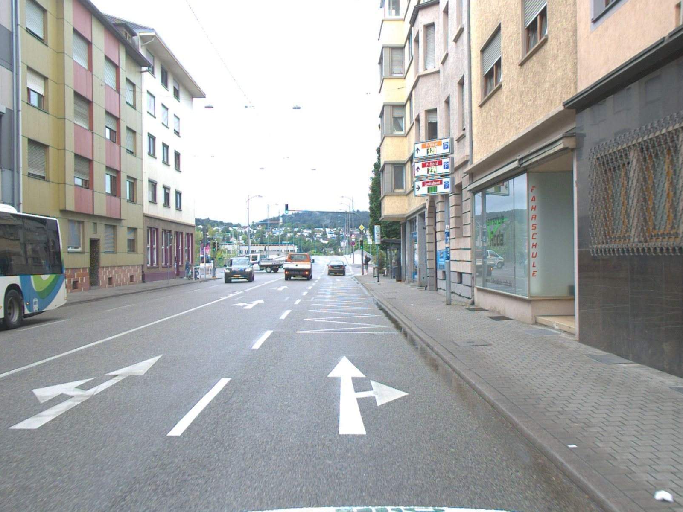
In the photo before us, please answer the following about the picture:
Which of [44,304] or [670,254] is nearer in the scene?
[670,254]

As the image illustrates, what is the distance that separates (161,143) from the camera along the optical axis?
2017 inches

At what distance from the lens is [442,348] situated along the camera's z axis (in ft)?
39.2

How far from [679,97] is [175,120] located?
52121mm

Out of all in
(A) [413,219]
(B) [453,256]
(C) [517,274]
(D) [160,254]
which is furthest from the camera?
(D) [160,254]

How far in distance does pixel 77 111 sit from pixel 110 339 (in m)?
23.7

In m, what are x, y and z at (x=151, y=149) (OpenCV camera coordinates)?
(-13.43, -7.18, 48.87)

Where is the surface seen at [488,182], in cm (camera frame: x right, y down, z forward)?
(370, -177, 1724)

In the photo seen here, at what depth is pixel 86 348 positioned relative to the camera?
12.4 meters

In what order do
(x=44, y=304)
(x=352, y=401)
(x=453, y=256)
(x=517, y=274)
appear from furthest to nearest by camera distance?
(x=453, y=256)
(x=44, y=304)
(x=517, y=274)
(x=352, y=401)

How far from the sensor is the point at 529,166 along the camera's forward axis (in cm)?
1371

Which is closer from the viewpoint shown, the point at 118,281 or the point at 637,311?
the point at 637,311

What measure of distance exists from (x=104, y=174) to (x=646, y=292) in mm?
33506

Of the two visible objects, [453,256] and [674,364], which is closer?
[674,364]

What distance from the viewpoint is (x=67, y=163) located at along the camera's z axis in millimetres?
32425

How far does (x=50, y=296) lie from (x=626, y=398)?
51.6ft

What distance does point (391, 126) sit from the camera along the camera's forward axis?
128ft

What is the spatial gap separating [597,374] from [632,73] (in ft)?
12.3

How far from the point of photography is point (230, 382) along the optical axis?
361 inches

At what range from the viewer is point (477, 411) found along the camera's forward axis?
24.3 feet

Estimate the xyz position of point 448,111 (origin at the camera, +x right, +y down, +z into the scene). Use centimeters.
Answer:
(394, -511, 2538)

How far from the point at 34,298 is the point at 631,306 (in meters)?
14.5

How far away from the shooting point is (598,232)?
10.5 m
